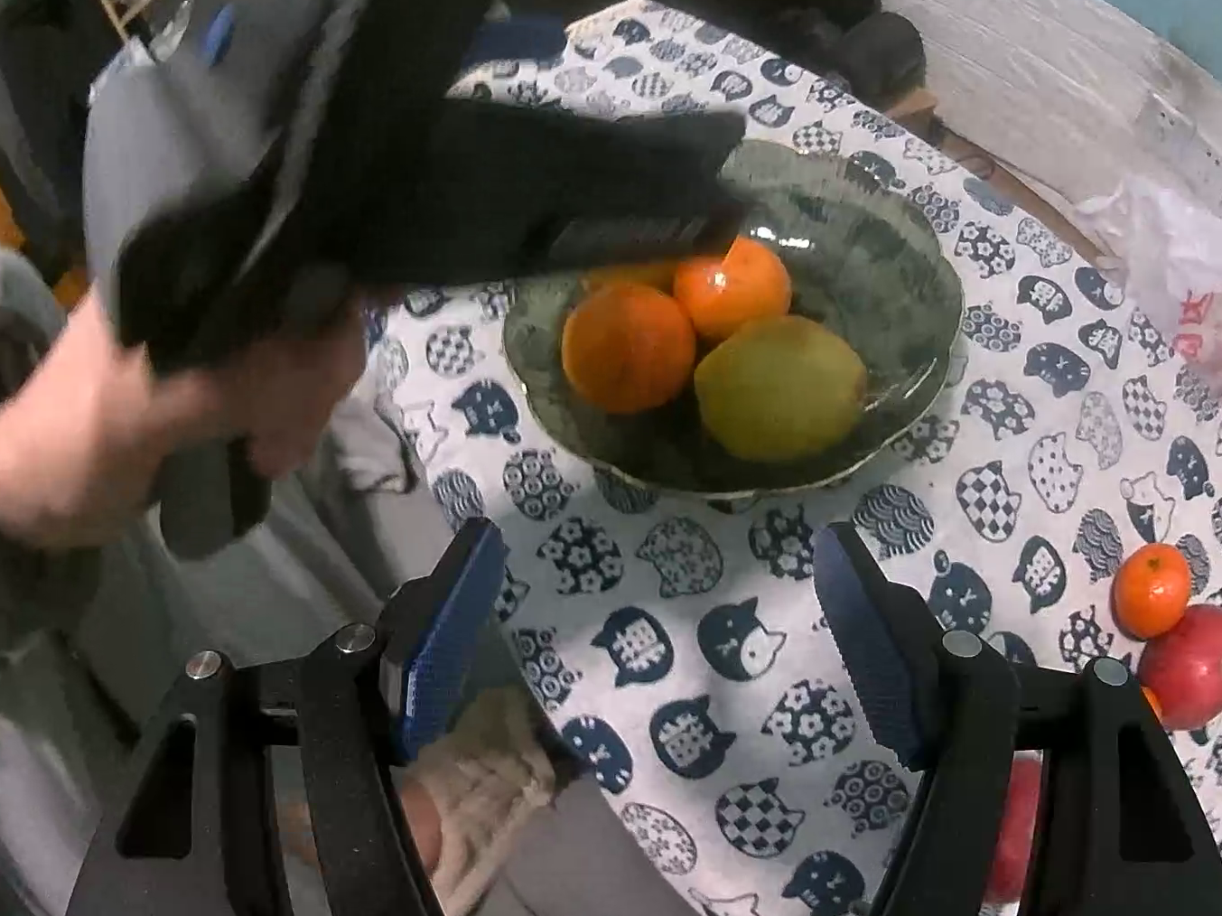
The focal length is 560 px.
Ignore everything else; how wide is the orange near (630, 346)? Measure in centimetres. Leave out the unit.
6.7

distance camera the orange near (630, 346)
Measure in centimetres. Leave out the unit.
26.4

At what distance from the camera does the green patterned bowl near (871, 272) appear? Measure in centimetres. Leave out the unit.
33.0

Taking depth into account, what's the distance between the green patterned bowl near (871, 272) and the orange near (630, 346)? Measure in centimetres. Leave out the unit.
17.1

